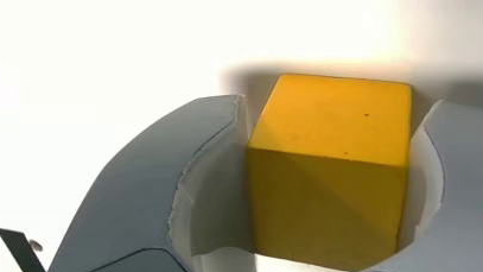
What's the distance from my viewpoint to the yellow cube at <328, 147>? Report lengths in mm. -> 108
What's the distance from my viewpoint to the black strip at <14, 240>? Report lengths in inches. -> 10.3
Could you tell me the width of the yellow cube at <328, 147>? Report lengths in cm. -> 3.7
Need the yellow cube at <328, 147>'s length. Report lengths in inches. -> 2.1
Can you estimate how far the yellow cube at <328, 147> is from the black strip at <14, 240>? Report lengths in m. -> 0.221
